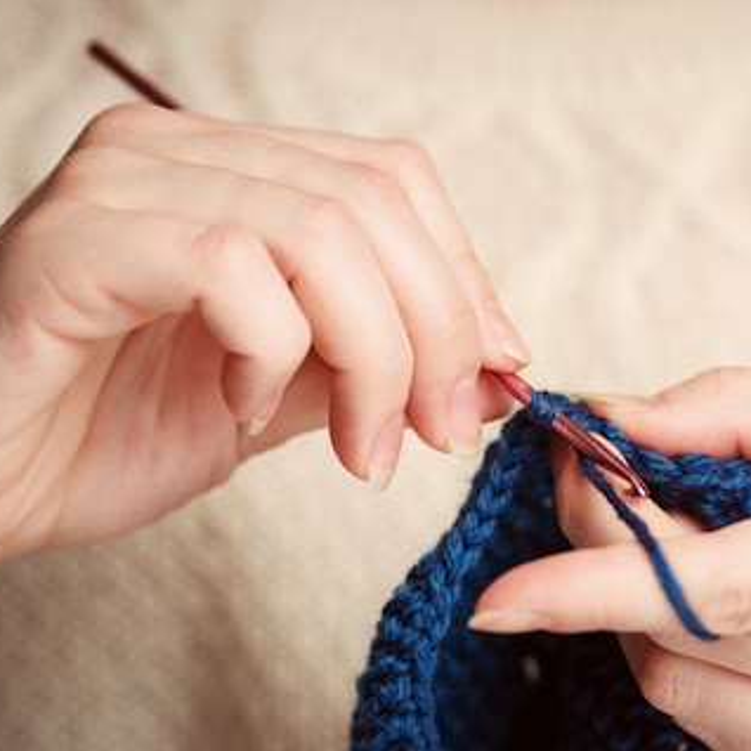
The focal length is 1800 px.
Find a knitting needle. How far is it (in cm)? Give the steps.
Pixel: (508, 381)
Opposite edges: (88, 46), (645, 494)
Size in pixels = sqrt((645 - 88)^2 + (494 - 46)^2) = 715 px
Real size ≈ 13.5 cm
Distance = focal length * real size / size in pixels = 1800 * 13.5 / 715 = 34.0 cm
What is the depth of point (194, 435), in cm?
39.3
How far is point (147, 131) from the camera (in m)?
0.35
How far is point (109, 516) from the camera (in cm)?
39.2
